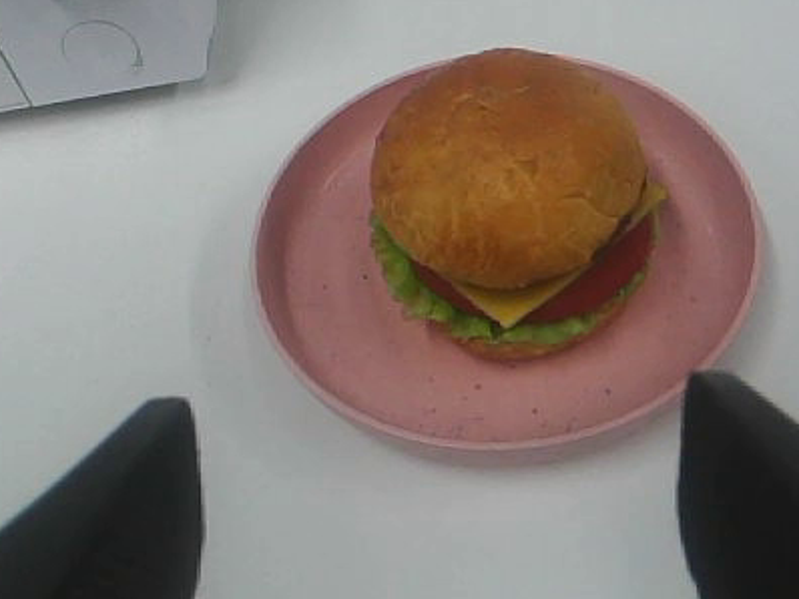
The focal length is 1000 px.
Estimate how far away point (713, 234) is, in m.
0.417
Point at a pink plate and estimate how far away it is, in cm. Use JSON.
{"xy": [376, 366], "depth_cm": 40.0}
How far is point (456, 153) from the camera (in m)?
0.342
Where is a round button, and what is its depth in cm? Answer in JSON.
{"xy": [101, 49], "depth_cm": 49.0}
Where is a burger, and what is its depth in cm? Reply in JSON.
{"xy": [514, 200], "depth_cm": 33.1}
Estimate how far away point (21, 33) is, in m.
0.477
